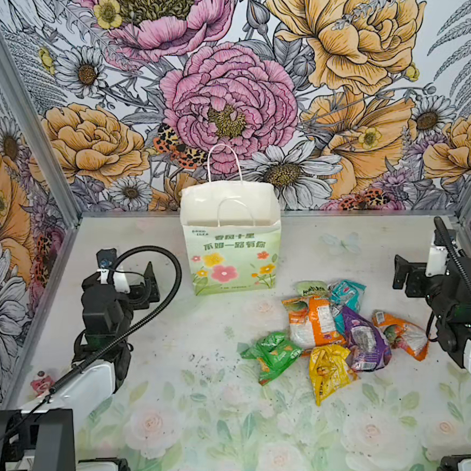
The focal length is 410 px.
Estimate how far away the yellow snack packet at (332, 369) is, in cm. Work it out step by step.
Actual span: about 9.9 cm
Edge pixels: (326, 345), (337, 393)
Span in the image = sqrt((337 - 326)^2 + (393 - 345)^2) = 49 px
Depth = focal length * actual span / span in the image = 410 * 9.9 / 49 = 82.8 cm
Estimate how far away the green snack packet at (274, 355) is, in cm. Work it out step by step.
Actual span: about 9.1 cm
Edge pixels: (262, 338), (285, 372)
Span in the image = sqrt((285 - 262)^2 + (372 - 338)^2) = 41 px
Depth = focal length * actual span / span in the image = 410 * 9.1 / 41 = 91.0 cm
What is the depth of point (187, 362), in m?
0.938
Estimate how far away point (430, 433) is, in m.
0.838
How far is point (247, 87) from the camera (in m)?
0.977
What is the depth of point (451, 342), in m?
0.651
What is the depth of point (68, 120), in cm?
103.6
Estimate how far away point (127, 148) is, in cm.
109.9
